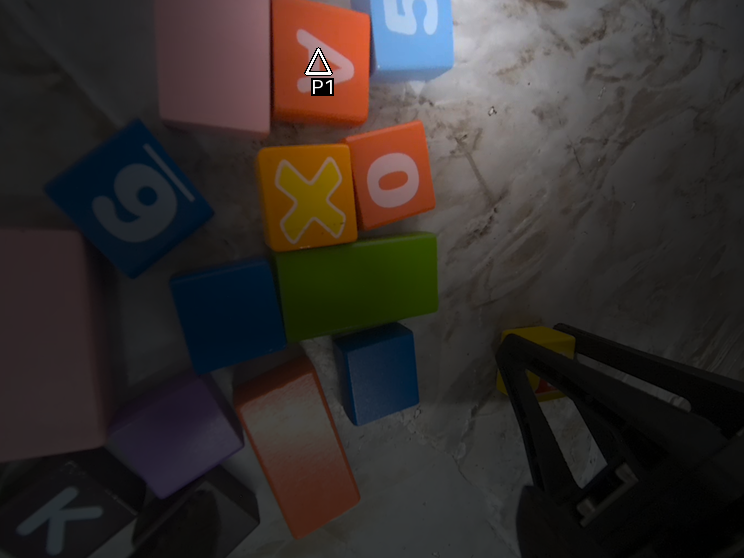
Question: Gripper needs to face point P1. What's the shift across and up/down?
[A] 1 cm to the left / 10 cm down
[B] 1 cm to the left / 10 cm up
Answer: B

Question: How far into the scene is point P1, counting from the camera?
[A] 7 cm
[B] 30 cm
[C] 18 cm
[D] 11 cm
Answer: D

